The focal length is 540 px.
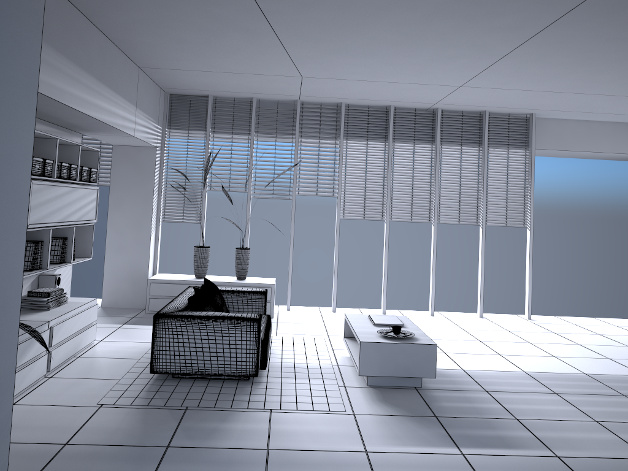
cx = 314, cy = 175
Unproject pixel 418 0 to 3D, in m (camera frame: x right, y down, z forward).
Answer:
(0.78, -1.30, 4.03)

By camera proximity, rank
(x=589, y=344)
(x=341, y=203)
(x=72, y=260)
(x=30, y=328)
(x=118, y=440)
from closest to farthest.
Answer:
1. (x=30, y=328)
2. (x=118, y=440)
3. (x=72, y=260)
4. (x=589, y=344)
5. (x=341, y=203)

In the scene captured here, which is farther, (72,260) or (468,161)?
(468,161)

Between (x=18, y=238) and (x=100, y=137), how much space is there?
17.6 ft

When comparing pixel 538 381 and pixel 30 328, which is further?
pixel 538 381

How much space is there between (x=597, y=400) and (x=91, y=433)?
392cm

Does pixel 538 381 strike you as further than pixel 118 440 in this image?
Yes

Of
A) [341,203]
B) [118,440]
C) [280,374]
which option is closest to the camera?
[118,440]

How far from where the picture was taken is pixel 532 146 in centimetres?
807

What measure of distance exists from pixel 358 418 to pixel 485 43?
3.37m

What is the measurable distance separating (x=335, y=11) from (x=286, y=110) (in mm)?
3961

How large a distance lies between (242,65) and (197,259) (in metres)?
2.77

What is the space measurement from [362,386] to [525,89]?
4151 mm

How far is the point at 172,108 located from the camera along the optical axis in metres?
8.15

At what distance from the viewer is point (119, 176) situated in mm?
7467

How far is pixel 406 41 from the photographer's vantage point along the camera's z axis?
4.99m

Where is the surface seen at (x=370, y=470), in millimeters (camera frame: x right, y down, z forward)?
(324, 1685, 3091)

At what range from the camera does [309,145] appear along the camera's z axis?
26.3 ft

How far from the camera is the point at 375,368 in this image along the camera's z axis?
4.49 meters

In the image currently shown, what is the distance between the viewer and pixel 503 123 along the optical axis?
821 cm

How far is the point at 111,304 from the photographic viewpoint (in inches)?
290

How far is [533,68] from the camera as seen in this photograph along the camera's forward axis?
224 inches

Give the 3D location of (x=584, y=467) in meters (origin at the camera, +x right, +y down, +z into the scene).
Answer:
(1.63, 1.76, 3.26)
